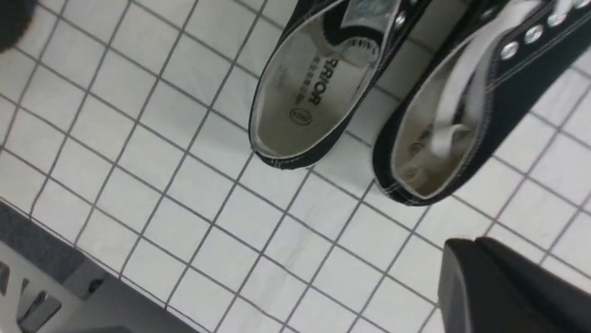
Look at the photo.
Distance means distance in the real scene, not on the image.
(1) how far the spot at pixel (161, 163) from the spot at pixel (143, 25)
Solution: I'd say 113mm.
(2) If I'm looking through this camera, how far away is the spot at pixel (568, 47)?
Solution: It's about 258mm away.
(3) Work out how far the spot at pixel (223, 131) is from the camera's viewpoint.
Solution: It's about 339mm away.
(4) In this picture, how far from the camera is the spot at pixel (94, 232)?
Solution: The camera is 357mm from the spot at pixel (94, 232).
